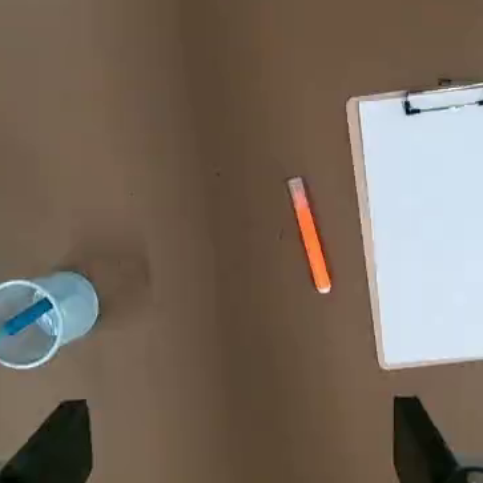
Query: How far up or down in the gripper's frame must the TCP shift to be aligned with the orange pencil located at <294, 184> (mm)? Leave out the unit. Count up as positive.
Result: +45
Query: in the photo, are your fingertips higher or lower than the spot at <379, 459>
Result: higher
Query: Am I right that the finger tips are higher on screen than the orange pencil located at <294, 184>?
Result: no
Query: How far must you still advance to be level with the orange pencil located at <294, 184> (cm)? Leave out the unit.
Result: 43.8
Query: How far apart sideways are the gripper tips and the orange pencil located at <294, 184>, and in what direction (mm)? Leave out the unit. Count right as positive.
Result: +30
